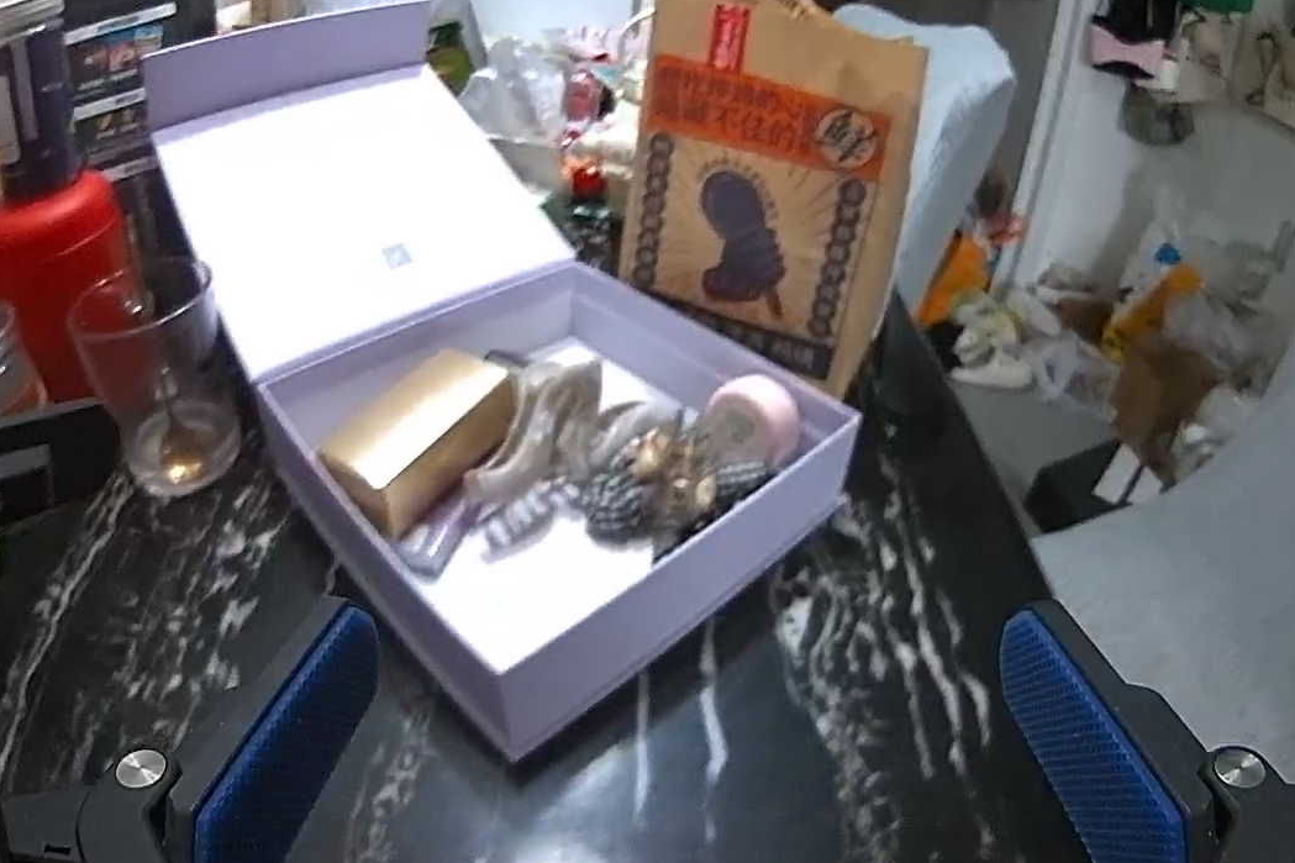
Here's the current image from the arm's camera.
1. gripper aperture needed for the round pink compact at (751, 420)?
The round pink compact at (751, 420) is approximately 0.054 m in width.
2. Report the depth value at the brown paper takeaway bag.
The estimated depth of the brown paper takeaway bag from the camera is 0.396 m.
